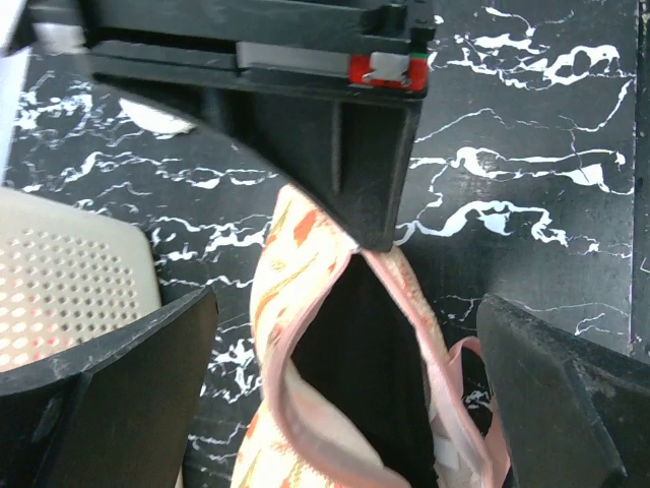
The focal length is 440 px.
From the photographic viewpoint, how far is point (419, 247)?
12.08 inches

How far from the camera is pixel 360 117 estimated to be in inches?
5.39

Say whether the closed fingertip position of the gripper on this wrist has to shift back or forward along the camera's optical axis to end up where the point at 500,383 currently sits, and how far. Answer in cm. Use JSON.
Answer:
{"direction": "back", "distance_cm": 2.8}

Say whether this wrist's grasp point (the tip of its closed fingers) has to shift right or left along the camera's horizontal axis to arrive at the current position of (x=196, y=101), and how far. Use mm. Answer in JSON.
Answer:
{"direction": "left", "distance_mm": 46}

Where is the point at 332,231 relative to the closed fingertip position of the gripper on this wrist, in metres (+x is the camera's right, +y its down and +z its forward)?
(-0.003, -0.026, 0.049)

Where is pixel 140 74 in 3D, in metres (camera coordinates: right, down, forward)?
(-0.051, -0.047, 0.125)

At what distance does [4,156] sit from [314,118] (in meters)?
0.627

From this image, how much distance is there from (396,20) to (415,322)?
0.113 metres

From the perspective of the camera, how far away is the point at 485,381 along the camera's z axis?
0.272 m

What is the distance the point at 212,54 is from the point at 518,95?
0.241m

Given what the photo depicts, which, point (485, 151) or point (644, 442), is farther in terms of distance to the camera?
point (485, 151)

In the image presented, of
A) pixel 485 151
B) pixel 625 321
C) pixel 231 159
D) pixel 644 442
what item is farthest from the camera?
pixel 231 159

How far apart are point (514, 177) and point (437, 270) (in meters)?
0.080

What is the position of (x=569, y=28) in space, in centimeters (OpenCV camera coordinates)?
(16.3, -14.3, 28.2)

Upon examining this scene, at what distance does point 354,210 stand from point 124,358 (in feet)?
0.328

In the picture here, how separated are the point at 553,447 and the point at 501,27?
302 mm

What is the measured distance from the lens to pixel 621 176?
0.831 ft

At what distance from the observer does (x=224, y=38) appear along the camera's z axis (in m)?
0.108

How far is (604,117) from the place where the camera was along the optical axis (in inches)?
10.35

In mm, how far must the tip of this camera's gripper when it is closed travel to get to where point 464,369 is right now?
166

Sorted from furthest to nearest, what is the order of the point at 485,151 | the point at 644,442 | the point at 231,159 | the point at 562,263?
1. the point at 231,159
2. the point at 485,151
3. the point at 562,263
4. the point at 644,442

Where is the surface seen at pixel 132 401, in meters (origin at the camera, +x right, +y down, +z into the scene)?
(-0.041, 0.033, 0.095)

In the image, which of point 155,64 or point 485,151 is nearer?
point 155,64

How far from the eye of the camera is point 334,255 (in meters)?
0.188

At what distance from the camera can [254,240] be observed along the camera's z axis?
378 mm

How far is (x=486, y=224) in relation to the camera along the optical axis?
28.7cm

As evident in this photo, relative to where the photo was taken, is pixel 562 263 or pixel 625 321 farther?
pixel 562 263
